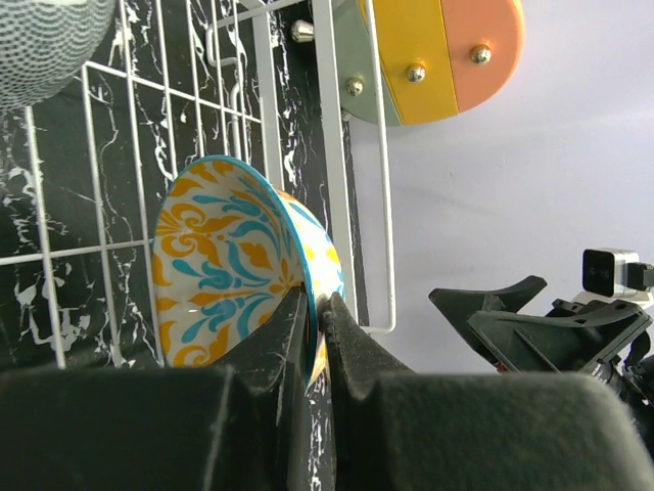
The distance between the camera and pixel (341, 204) comes out to 29.6 centimetres.
Pixel (147, 283) has a depth from the camera of 25.9 centimetres.
From the viewpoint of this photo, pixel (610, 469) is 2.9 centimetres away.
